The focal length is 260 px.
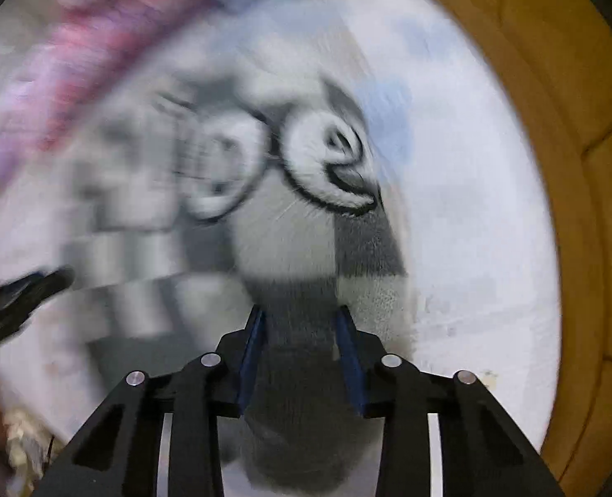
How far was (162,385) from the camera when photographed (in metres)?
0.066

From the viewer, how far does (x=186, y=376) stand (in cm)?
6.7

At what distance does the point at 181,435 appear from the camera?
1.73 inches

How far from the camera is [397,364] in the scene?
0.241 feet

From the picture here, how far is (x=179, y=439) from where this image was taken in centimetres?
4.2
